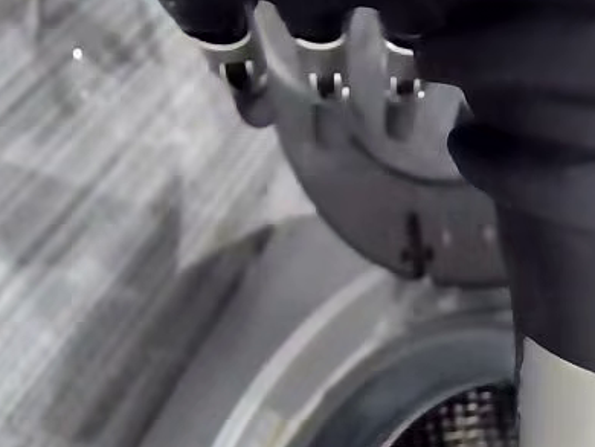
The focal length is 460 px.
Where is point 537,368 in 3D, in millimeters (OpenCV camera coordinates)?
(37, 22, 67)

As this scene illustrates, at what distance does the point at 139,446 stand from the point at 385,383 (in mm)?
375

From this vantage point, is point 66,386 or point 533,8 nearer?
point 533,8

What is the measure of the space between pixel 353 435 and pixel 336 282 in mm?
131

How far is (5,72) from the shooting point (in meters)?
0.56

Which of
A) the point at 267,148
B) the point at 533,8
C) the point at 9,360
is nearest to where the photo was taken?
the point at 533,8

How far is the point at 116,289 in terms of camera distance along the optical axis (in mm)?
605

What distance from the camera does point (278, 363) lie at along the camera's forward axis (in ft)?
1.44

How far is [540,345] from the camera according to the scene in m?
0.06

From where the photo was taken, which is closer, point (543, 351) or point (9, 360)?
point (543, 351)

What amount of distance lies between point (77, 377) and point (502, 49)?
62.9 centimetres

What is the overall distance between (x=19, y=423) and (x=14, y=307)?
4.87 inches

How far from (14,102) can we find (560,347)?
2.038ft

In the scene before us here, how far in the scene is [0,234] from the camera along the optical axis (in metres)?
0.56

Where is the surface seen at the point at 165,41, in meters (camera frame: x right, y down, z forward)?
(-0.166, -0.236, 0.634)

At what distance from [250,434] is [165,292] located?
0.865 ft

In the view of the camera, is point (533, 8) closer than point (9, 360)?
Yes

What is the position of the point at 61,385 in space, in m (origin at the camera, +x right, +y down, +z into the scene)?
(-0.257, 0.180, 0.578)

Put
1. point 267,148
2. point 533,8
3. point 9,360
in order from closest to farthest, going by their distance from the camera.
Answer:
point 533,8
point 9,360
point 267,148

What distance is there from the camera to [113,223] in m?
0.60

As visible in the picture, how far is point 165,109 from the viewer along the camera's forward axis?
2.079 ft

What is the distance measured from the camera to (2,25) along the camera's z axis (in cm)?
55.6

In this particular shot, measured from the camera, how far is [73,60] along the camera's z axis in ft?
1.92
